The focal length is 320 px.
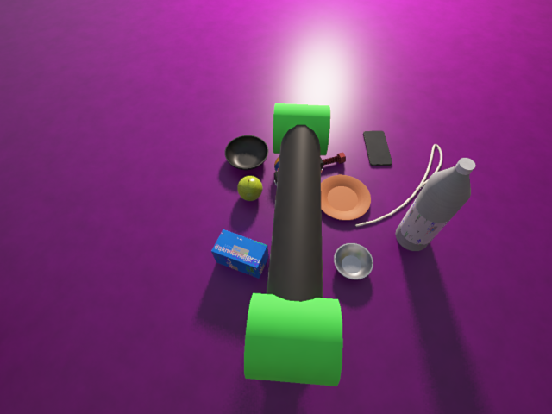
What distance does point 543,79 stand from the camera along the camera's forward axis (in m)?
1.22

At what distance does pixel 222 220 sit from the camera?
920mm

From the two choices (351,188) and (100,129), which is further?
(100,129)

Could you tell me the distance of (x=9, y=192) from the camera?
0.98 m

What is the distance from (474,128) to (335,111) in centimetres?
47.2

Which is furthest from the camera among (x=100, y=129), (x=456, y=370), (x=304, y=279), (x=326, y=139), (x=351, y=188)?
(x=100, y=129)

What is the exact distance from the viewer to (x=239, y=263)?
0.79m

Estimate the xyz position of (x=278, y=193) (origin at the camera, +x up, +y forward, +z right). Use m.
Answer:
(0.020, 0.488, 0.003)

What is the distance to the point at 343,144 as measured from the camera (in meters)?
1.06

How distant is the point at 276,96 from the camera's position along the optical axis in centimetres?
119.8

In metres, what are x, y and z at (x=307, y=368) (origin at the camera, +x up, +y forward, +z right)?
(-0.166, 0.330, 0.032)

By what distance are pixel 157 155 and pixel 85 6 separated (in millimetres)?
1102

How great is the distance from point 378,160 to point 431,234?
1.064ft

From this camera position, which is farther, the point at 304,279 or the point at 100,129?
the point at 100,129

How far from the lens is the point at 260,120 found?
1.13 metres

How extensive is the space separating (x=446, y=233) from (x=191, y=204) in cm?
72.8

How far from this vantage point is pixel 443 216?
70.5 cm

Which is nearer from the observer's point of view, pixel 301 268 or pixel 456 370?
pixel 301 268

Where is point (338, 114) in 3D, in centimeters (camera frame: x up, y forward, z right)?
(32.9, 114.1, 22.2)

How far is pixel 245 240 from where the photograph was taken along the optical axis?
804mm

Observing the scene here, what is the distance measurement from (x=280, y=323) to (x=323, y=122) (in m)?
0.36

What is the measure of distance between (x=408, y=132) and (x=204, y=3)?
3.899 ft

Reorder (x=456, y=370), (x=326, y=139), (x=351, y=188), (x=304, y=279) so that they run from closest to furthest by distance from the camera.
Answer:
(x=304, y=279) < (x=326, y=139) < (x=456, y=370) < (x=351, y=188)
